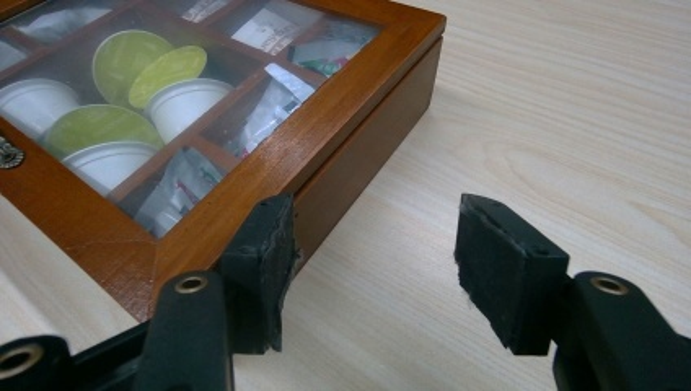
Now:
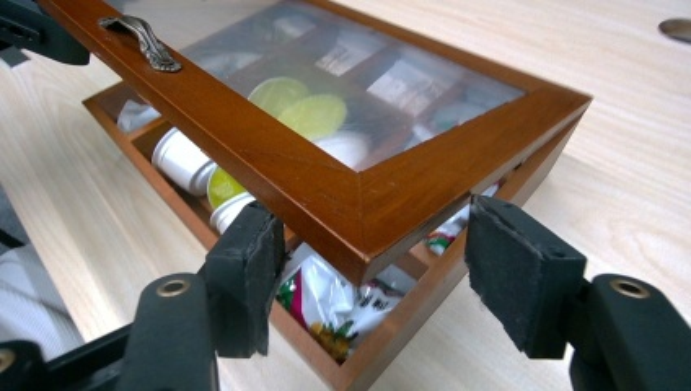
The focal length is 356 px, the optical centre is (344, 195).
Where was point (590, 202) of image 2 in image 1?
[467, 129]
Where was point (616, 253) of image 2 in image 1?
[490, 173]
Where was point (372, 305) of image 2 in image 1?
hidden
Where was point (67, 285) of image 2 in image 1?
out of view
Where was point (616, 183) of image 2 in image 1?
[492, 108]
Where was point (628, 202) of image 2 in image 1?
[502, 125]
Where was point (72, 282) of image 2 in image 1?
out of view
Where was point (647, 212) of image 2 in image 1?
[518, 132]
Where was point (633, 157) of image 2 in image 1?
[507, 82]
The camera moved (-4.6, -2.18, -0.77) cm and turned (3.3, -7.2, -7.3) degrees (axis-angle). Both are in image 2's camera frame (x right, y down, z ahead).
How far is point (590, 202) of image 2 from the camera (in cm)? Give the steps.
Match in image 1: (467, 129)
Lens distortion: small
With the camera's turn undone = (467, 129) rotated by (-3.3, 7.2, 7.3) degrees = (525, 167)
Parallax in x = 525 - 590 = -65 px
Pixels from centre = 525 - 344 = 181 px
Depth = (focal length * move right - pixels from centre * move ahead) / parallax = (356 * (-4.6) - 181 * (-0.77)) / (-65) = (-1637.6 - (-139.37)) / (-65) = -1498.23 / (-65) = 23.0 cm
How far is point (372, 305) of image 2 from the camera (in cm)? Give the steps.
Match in image 1: hidden, so can't triangulate
Depth ~ 16.8 cm
